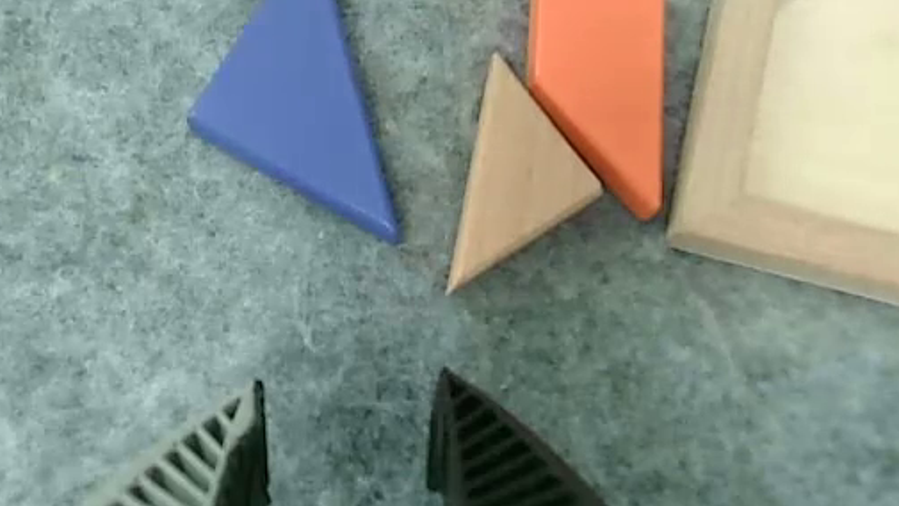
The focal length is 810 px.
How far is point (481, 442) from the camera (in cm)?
11.1
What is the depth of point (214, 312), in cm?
15.8
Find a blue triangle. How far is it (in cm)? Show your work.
Location: (296, 89)
Edges: (195, 134), (363, 84)
Span in pixels = √((363 − 195)² + (134 − 84)²) = 175 px
True span ≈ 3.5 cm
Distance from the camera = focal length × true span / span in pixels = 810 × 3.5 / 175 = 16.2 cm
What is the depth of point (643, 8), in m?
0.165
